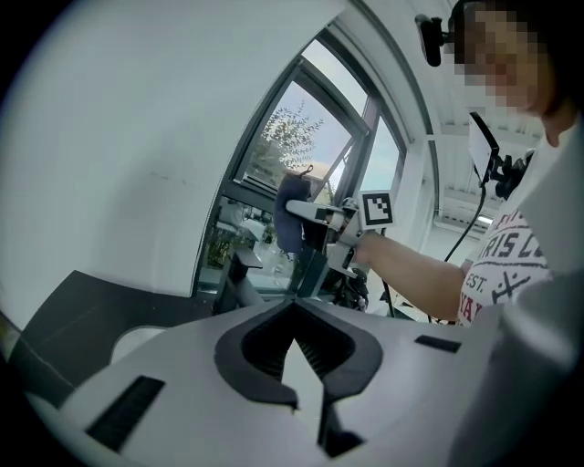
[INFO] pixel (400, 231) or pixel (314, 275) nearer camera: pixel (314, 275)
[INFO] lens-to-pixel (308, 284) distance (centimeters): 102.8
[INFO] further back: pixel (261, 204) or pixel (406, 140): pixel (406, 140)
